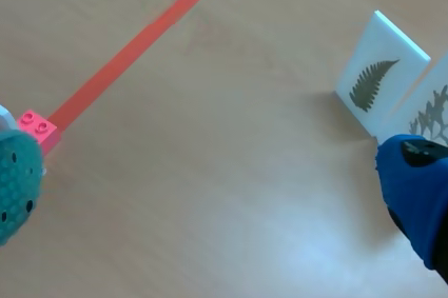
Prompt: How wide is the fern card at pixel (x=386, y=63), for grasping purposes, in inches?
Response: 2.4 inches.

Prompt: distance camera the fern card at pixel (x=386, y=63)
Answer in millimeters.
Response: 365 millimeters.

